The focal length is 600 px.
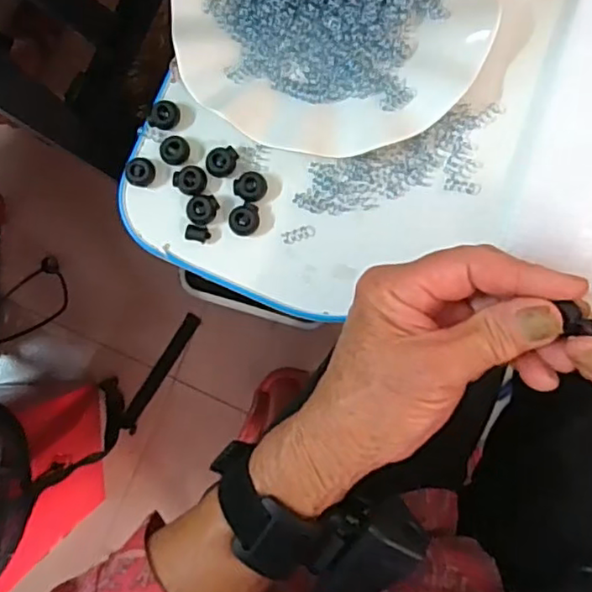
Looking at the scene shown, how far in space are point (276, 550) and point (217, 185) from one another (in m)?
0.197

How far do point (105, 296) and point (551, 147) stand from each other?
0.821 meters

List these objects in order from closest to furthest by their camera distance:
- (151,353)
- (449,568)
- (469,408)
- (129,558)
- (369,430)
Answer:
(369,430) → (129,558) → (449,568) → (469,408) → (151,353)

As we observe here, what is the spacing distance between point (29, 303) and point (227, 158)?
2.626ft

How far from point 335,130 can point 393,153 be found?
38 millimetres

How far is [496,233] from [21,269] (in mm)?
901

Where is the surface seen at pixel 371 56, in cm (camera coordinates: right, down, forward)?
(4.3, -14.0, 33.8)

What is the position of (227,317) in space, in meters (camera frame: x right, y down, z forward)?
(-0.118, 0.031, 1.006)

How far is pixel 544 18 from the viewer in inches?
13.75

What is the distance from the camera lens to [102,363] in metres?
1.011

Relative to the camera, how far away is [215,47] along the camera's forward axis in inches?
13.32

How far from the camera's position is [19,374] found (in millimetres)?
1032

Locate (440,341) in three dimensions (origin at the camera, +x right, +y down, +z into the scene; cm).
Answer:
(6.1, 1.8, 26.8)

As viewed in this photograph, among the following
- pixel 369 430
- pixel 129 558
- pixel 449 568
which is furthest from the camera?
pixel 449 568

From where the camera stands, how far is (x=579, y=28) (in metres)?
0.344

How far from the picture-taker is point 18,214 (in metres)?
1.031

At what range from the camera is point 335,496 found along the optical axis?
0.995 feet

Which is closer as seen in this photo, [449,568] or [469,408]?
[449,568]

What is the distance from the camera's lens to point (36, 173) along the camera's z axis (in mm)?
1024

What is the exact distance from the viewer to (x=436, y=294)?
27.5 centimetres

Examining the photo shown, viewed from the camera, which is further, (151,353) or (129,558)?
(151,353)

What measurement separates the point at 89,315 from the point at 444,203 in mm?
801

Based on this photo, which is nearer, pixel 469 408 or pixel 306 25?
pixel 306 25
